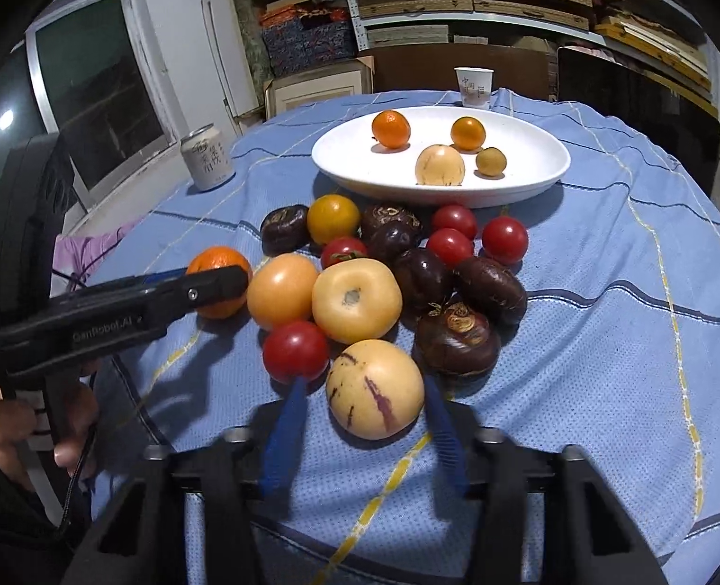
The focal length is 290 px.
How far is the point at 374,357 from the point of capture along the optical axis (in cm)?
10.6

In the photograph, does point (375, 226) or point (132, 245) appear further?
point (132, 245)

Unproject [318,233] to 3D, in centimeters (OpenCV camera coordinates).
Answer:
(-2.8, -3.9, 19.0)

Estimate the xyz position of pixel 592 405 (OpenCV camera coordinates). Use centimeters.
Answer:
(10.9, 5.1, 9.6)

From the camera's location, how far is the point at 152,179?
3.295 ft

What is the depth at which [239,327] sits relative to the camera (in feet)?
0.56

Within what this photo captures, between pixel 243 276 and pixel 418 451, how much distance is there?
12.6 centimetres

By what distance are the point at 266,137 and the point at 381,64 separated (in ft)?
3.44

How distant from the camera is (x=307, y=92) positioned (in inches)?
49.31

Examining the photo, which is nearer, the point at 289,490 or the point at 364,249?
the point at 289,490

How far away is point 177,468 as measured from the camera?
0.06 meters

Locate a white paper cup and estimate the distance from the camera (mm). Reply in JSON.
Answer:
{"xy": [474, 86], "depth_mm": 400}

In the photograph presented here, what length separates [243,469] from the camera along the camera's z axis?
0.06 m

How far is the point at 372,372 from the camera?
10.2cm

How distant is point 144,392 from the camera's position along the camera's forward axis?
144mm

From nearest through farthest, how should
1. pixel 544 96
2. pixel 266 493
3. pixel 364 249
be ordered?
pixel 266 493 → pixel 364 249 → pixel 544 96

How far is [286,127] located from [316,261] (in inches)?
17.88

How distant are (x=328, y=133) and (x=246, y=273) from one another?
8.58 inches
